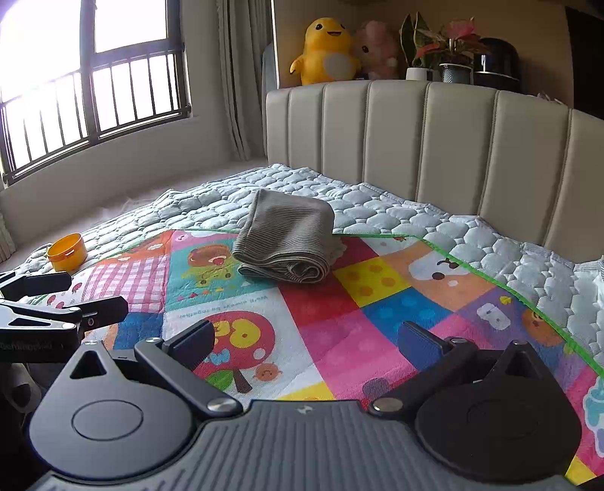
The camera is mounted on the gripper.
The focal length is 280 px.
From the camera's view, relative to the padded headboard at [516, 161], the striped garment at [286, 241] is on the left.
the on-screen vertical direction for getting the padded headboard at [516, 161] to the striped garment at [286, 241] is down
